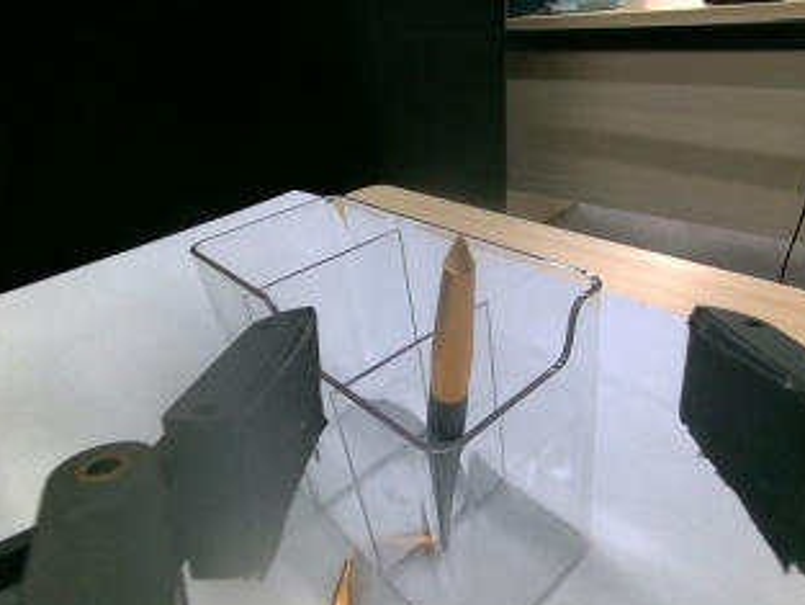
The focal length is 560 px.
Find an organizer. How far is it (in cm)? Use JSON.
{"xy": [520, 441], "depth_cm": 13.0}
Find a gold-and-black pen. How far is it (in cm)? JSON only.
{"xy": [453, 333], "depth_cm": 8.7}
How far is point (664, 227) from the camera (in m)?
1.500
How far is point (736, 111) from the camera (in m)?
1.227
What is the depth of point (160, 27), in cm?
71.8
